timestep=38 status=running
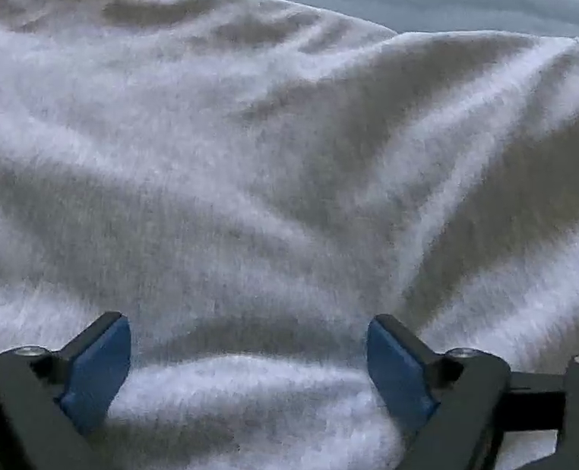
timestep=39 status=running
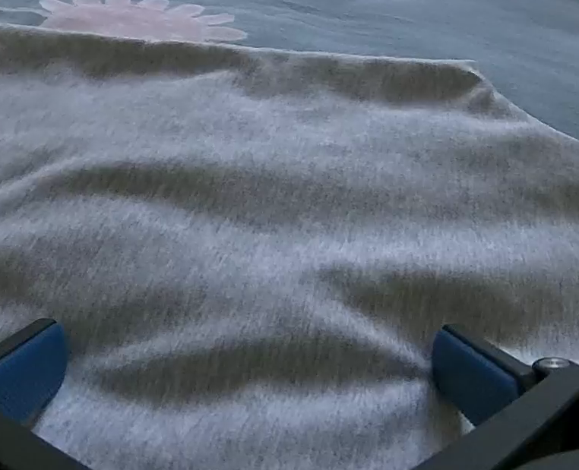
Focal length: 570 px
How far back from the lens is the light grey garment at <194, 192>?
7.4 inches
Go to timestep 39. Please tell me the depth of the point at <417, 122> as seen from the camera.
9.1 inches
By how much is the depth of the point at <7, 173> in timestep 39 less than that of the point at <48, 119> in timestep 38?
1.1 inches
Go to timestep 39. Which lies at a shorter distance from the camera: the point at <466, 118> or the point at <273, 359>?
the point at <273, 359>
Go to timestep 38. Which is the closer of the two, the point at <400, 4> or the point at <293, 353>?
the point at <293, 353>
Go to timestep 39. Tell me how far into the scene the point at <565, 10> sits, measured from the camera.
16.3 inches
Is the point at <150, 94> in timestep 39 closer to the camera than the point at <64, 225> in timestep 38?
nope
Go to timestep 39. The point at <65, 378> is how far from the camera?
5.4 inches
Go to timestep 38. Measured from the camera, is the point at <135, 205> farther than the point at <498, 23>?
nope
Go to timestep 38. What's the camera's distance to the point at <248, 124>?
8.5 inches
